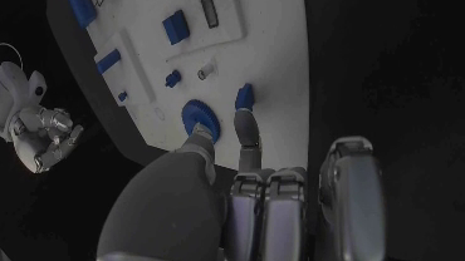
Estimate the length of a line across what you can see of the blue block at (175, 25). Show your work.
Actual size: about 2.0 cm
Edges: (172, 16), (181, 39)
Apparent size = sqrt((181 - 172)^2 + (39 - 16)^2) = 25 px
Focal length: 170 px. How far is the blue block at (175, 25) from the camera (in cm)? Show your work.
Depth = focal length * actual size / apparent size = 170 * 2.0 / 25 = 13.6 cm
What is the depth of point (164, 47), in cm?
18.1
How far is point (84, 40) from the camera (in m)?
0.297
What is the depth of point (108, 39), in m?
0.239
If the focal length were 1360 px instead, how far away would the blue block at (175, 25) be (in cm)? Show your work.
Depth = focal length * actual size / apparent size = 1360 * 2.0 / 25 = 108.8 cm
